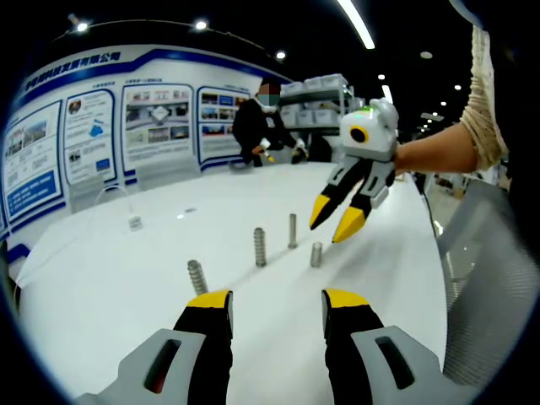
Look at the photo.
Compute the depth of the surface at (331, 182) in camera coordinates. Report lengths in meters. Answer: 0.241 m.
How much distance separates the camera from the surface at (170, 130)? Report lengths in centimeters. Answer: 173.1 cm.
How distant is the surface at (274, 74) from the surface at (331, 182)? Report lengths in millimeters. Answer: 3515 mm.
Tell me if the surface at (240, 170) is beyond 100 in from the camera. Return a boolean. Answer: False
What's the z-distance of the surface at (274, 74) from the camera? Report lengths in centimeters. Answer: 273.3 cm.
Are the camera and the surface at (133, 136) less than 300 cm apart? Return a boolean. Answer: True
